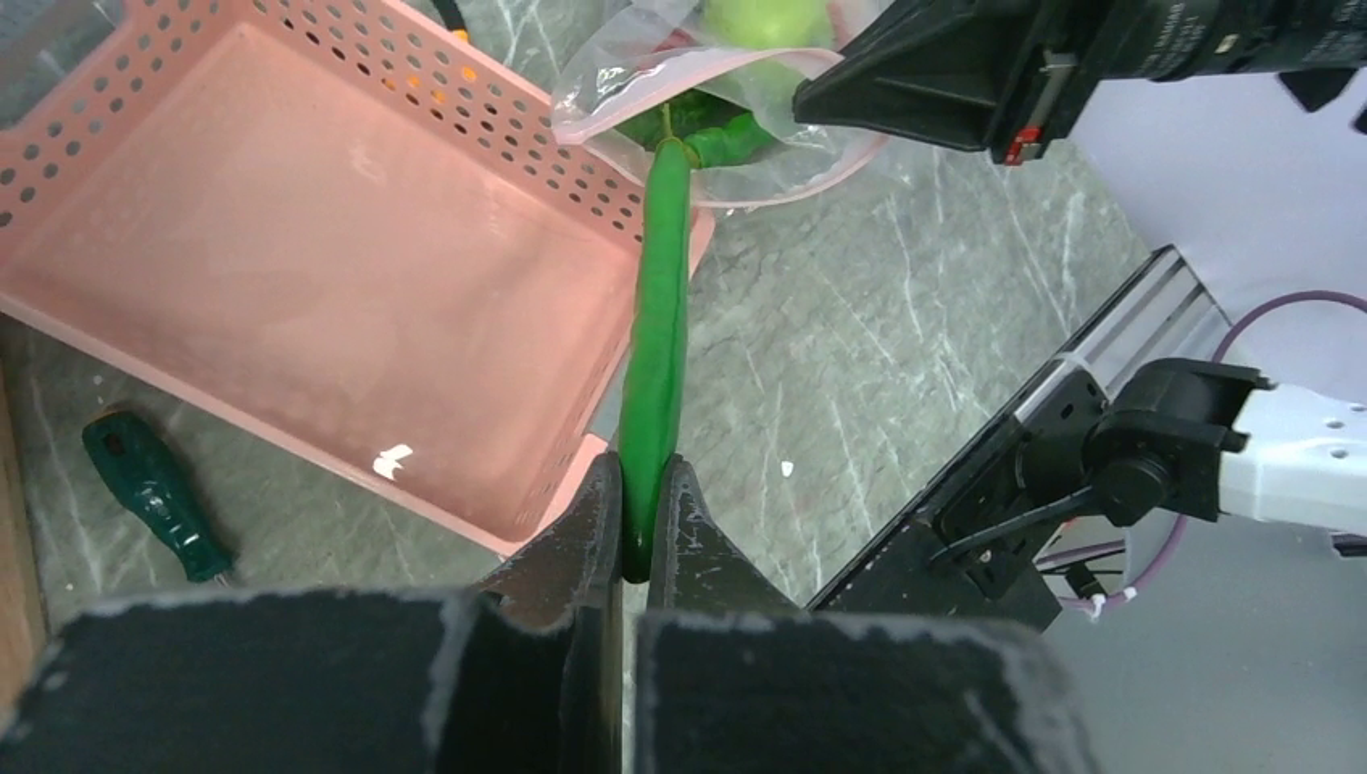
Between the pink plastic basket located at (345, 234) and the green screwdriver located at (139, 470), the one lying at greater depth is the pink plastic basket.
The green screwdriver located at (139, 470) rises 3 cm from the tabletop.
